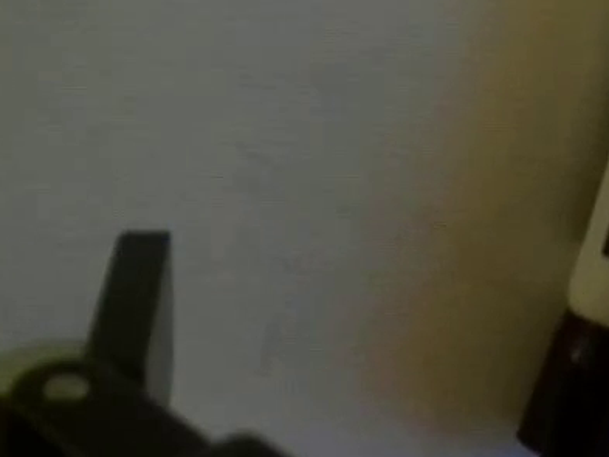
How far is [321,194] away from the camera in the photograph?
18.6 cm

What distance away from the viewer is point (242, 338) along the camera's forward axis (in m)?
0.188

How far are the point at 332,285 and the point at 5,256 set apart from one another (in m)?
0.053

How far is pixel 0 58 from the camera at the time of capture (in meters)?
0.173

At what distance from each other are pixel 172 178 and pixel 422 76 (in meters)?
0.044

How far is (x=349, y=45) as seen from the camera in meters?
0.182

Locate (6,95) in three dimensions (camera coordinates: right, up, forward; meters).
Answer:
(-0.046, 0.021, 0.174)

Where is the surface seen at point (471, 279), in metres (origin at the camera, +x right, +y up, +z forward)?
(0.028, -0.008, 0.193)

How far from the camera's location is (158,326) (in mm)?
134

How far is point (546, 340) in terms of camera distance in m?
0.198

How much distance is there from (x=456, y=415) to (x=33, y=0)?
98 millimetres

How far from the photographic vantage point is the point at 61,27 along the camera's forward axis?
17.4 cm

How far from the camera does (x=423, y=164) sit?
0.617 ft

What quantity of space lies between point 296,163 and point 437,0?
35 millimetres

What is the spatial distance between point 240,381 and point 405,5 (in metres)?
0.067

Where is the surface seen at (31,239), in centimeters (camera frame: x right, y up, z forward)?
(-4.3, -0.2, 17.9)

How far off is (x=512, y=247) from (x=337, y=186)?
32 mm

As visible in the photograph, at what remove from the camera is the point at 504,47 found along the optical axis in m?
0.187
